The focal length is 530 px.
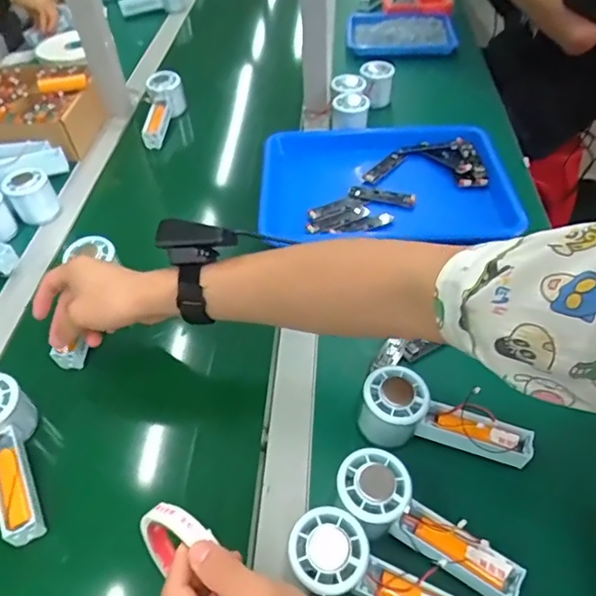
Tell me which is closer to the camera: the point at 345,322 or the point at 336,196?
the point at 345,322

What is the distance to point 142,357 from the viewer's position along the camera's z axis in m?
0.62

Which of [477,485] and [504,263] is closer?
[504,263]

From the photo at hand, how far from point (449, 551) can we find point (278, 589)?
0.14 m

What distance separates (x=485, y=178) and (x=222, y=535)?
23.39 inches

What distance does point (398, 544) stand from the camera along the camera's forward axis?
1.392 feet

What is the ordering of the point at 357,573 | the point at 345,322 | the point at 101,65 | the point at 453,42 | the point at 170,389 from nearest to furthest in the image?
the point at 357,573, the point at 345,322, the point at 170,389, the point at 101,65, the point at 453,42

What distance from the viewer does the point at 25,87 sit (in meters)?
0.82

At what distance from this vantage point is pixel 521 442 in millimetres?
464

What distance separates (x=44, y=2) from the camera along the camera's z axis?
1048 millimetres

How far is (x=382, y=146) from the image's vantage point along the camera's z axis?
2.717 ft

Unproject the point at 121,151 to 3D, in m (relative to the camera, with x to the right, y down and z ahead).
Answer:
(-0.308, -0.256, 0.920)

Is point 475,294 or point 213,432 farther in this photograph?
point 213,432

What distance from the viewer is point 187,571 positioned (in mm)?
349

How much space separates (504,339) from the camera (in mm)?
336

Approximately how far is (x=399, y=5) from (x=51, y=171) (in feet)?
2.62

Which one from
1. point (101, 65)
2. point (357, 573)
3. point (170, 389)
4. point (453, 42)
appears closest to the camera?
point (357, 573)

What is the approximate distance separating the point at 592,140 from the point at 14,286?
4.216 ft

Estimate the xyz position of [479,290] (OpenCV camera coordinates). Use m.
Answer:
(0.118, -0.005, 0.341)

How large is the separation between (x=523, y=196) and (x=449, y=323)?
102.0 centimetres

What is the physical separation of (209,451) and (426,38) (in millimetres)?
900

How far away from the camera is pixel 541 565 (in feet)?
1.47

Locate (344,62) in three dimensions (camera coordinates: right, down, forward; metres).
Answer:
(0.087, -0.441, 0.981)
